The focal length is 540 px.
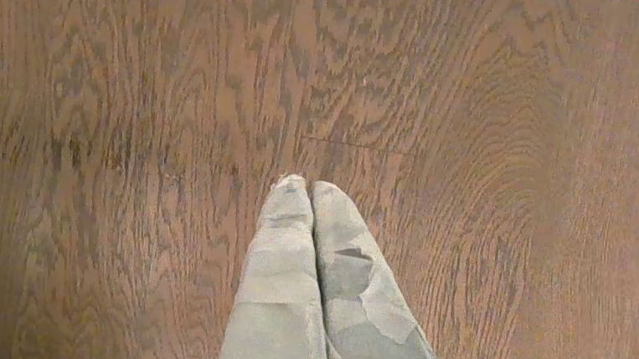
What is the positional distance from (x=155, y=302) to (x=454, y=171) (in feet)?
1.114

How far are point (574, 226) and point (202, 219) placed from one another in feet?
1.296

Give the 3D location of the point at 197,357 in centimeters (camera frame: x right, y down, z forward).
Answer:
(-12.9, 18.7, 54.1)

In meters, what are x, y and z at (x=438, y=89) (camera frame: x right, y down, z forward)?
(0.119, -0.091, 0.578)

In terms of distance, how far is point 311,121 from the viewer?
1.831ft

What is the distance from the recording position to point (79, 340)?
1.712 feet

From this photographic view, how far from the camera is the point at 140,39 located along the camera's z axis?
53.1 centimetres

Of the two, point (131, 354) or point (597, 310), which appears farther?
point (597, 310)

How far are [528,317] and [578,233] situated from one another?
0.104 meters

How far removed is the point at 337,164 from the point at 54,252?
304 millimetres

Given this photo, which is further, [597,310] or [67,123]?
[597,310]

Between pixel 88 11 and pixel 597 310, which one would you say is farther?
pixel 597 310

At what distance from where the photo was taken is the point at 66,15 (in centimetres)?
52.0

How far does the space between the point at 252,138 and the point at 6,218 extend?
26.4 cm

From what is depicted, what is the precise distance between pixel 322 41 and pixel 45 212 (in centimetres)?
32.9

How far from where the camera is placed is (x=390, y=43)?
22.42 inches

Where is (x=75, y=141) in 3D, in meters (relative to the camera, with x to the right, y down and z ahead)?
(-0.246, -0.039, 0.522)

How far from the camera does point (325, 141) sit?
56.1cm

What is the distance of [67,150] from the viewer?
52.1 cm

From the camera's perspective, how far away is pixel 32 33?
0.515 metres

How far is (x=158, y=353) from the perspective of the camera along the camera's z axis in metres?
0.535
